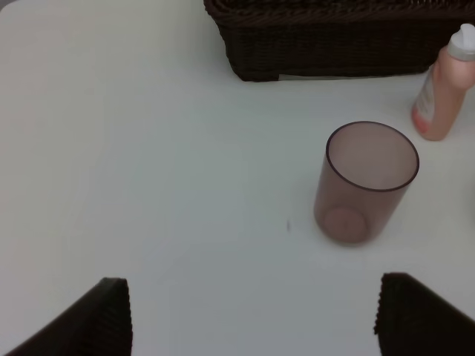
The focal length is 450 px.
Suppose a bug flipped the camera feed horizontally. Would the mauve cup located at (369, 168) then show up to the right or left of the bottle located at (450, 77)?
Answer: right
Sweeping your gaze from the left side of the picture, which of the mauve cup located at (369, 168) or the bottle located at (450, 77) would you notice later?
Answer: the bottle
